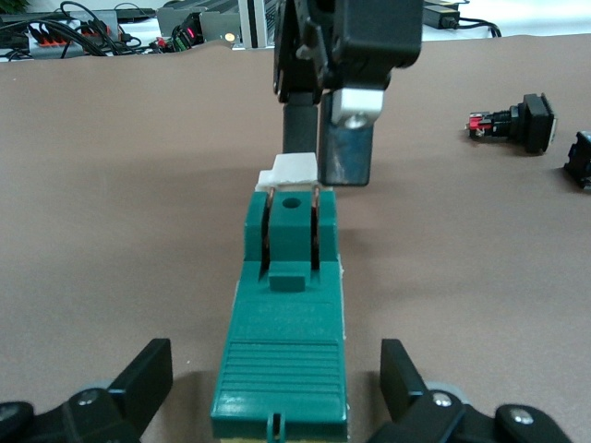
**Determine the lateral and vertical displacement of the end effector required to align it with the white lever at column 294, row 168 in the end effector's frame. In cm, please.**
The sideways and vertical offset from the gripper's axis to the white lever at column 294, row 168 is 0.8cm to the right and 9.0cm up.

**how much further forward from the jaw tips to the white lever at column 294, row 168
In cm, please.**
Along where the gripper points, the separation between its tips and the white lever at column 294, row 168 is 3.1cm.

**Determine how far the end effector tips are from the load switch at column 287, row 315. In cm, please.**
The gap from the gripper tips to the load switch at column 287, row 315 is around 4.2cm.

